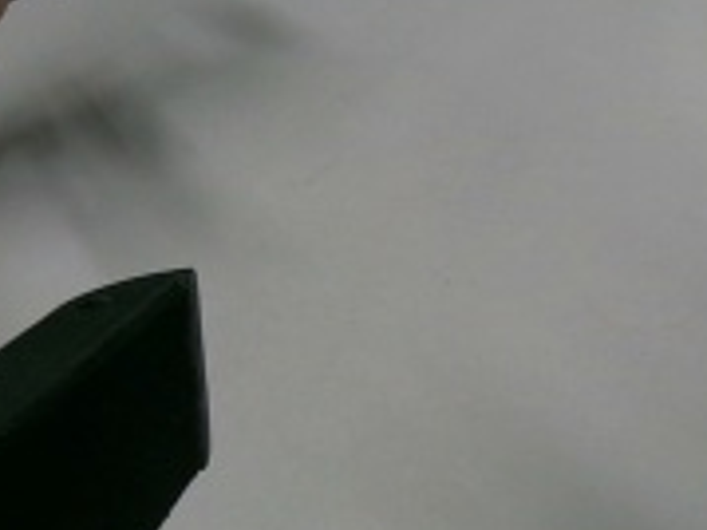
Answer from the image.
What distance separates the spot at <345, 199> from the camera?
11.5 in
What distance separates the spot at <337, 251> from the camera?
10.9 in
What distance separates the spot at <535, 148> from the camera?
10.5 in
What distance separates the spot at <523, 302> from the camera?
9.0 in
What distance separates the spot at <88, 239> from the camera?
13.6 in
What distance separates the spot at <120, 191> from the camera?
14.1 in
